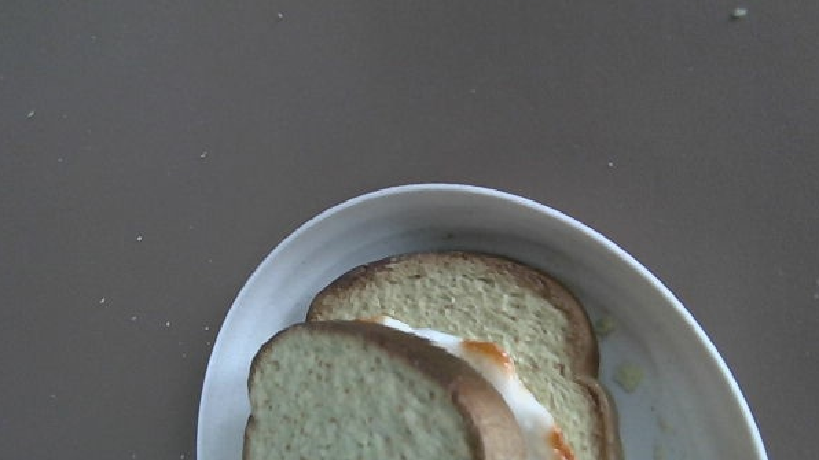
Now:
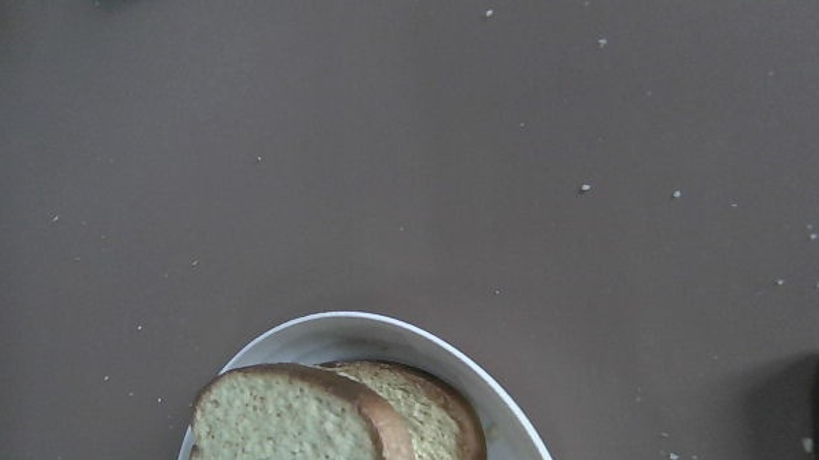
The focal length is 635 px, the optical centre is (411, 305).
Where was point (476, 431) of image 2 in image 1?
[588, 324]
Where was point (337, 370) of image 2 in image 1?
[399, 258]
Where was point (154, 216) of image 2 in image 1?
[146, 98]
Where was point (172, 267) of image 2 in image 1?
[173, 159]
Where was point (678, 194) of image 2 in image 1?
out of view
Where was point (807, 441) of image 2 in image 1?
out of view
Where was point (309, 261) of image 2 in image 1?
[348, 131]
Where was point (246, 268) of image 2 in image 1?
[267, 150]
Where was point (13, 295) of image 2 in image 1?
out of view
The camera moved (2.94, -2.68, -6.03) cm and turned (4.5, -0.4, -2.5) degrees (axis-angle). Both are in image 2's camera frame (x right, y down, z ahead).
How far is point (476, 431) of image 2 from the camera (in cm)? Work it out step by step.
Same point in image 1: (588, 324)
Lens distortion: small
With the camera's turn undone = (588, 324) rotated by (-4.5, 0.4, 2.5) degrees = (592, 382)
Parallax in x = 592 − 476 = 116 px
Pixels from centre = 592 − 411 = 181 px
Depth = (focal length × move right − pixels from centre × move ahead) / parallax = (635 × 2.94 − 181 × (-6.03)) / 116 = (1866.9 − (-1091.43)) / 116 = 2958.33 / 116 = 25.5 cm
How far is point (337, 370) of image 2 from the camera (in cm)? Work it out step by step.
Same point in image 1: (399, 258)
Lens distortion: small
With the camera's turn undone = (399, 258) rotated by (-4.5, 0.4, 2.5) degrees = (404, 308)
Parallax in x = 404 − 337 = 67 px
Pixels from centre = 404 − 411 = -7 px
Depth = (focal length × move right − pixels from centre × move ahead) / parallax = (635 × 2.94 − (-7) × (-6.03)) / 67 = (1866.9 − 42.21) / 67 = 1824.69 / 67 = 27.2 cm
